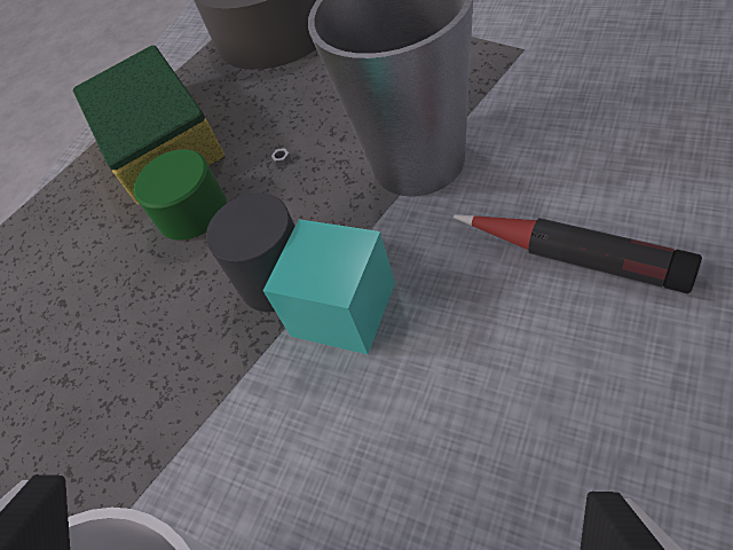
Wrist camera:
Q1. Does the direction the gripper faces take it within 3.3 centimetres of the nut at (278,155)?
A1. no

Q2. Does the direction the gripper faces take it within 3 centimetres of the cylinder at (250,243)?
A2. no

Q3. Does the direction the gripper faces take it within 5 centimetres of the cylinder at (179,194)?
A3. no

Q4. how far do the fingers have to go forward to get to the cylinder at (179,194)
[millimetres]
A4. Estimated 235 millimetres.

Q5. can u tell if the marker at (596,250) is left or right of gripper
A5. That's right.

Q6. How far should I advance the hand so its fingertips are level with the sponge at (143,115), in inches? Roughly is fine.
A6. That'd be 11 inches.

